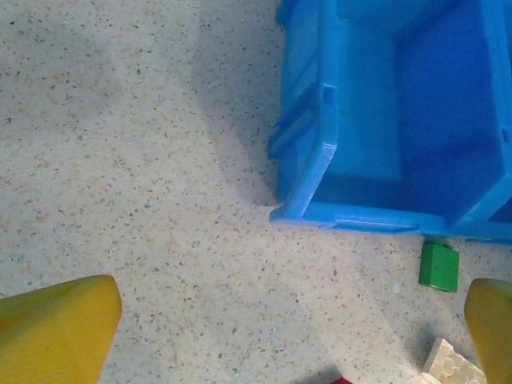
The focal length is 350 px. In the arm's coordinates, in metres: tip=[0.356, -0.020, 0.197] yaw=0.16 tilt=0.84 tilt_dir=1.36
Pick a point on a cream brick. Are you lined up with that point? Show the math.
Cream brick: pixel (455, 363)
Spot straight below the gripper: (199, 283)
Error right in the picture ≈ 0.222 m
Error up in the picture ≈ -0.067 m
Picture right, in the arm's axes = (cos(yaw), sin(yaw)) = (cos(0.16), sin(0.16)) = (0.987, 0.159)
Picture up, in the arm's axes = (-sin(yaw), cos(yaw)) = (-0.159, 0.987)
Move = error right * picture right + error up * picture up = 0.222 * (0.987, 0.159) + (-0.067) * (-0.159, 0.987) = (0.230, -0.031) m
Goal = tip + move = (0.356, -0.020) + (0.230, -0.031) = (0.586, -0.051) m
Length of the move = sqrt(0.230^2 + (-0.031)^2) = 0.232 m
Lined up (within 0.02 m)? 0.232 >= 0.02, so no
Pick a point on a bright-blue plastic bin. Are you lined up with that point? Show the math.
Bright-blue plastic bin: pixel (309, 147)
Spot straight below the gripper: (199, 283)
Error right in the picture ≈ 0.051 m
Error up in the picture ≈ 0.084 m
Picture right, in the arm's axes = (cos(yaw), sin(yaw)) = (cos(0.16), sin(0.16)) = (0.987, 0.159)
Picture up, in the arm's axes = (-sin(yaw), cos(yaw)) = (-0.159, 0.987)
Move = error right * picture right + error up * picture up = 0.051 * (0.987, 0.159) + 0.084 * (-0.159, 0.987) = (0.037, 0.091) m
Goal = tip + move = (0.356, -0.020) + (0.037, 0.091) = (0.393, 0.071) m
Length of the move = sqrt(0.037^2 + 0.091^2) = 0.098 m
Lined up (within 0.02 m)? 0.098 >= 0.02, so no
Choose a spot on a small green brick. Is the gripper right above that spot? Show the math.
Small green brick: pixel (439, 265)
Spot straight below the gripper: (199, 283)
Error right in the picture ≈ 0.213 m
Error up in the picture ≈ 0.015 m
Picture right, in the arm's axes = (cos(yaw), sin(yaw)) = (cos(0.16), sin(0.16)) = (0.987, 0.159)
Picture up, in the arm's axes = (-sin(yaw), cos(yaw)) = (-0.159, 0.987)
Move = error right * picture right + error up * picture up = 0.213 * (0.987, 0.159) + 0.015 * (-0.159, 0.987) = (0.208, 0.049) m
Goal = tip + move = (0.356, -0.020) + (0.208, 0.049) = (0.564, 0.029) m
Length of the move = sqrt(0.208^2 + 0.049^2) = 0.214 m
Lined up (within 0.02 m)? 0.214 >= 0.02, so no
